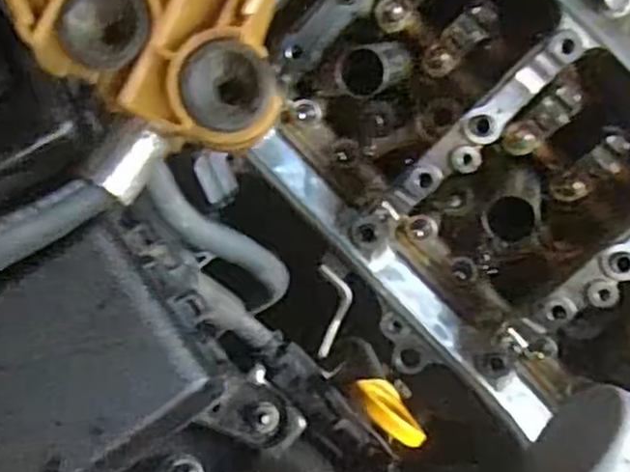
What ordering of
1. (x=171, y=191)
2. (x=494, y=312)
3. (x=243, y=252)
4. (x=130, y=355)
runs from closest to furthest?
1. (x=130, y=355)
2. (x=171, y=191)
3. (x=243, y=252)
4. (x=494, y=312)

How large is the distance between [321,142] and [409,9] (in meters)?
0.100

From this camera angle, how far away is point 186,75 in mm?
203

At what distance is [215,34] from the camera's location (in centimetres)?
20.3

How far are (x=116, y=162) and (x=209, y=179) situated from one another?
0.108 metres

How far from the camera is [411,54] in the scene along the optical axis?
1.489ft

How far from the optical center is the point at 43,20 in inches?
7.88

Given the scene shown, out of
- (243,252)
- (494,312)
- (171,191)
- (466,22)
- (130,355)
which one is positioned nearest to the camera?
(130,355)

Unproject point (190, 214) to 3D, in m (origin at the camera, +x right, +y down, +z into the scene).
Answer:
(-0.054, -0.009, 0.309)

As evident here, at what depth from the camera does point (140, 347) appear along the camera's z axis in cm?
21.0

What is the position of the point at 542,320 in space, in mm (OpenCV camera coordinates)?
(128, 48, 430)

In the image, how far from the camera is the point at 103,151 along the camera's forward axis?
21.5 cm

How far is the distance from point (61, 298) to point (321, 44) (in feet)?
0.865

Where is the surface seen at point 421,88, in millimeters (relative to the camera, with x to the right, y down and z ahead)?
(67, -95, 479)

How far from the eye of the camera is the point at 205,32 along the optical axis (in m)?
0.203

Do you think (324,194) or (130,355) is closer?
(130,355)

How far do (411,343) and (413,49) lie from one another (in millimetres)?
178

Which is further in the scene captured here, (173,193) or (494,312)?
(494,312)

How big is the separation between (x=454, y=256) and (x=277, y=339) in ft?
0.568

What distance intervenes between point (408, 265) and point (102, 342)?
0.283 m

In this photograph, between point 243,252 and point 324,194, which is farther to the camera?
point 324,194

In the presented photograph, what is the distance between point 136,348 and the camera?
21.0 cm

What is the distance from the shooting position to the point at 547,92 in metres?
0.426
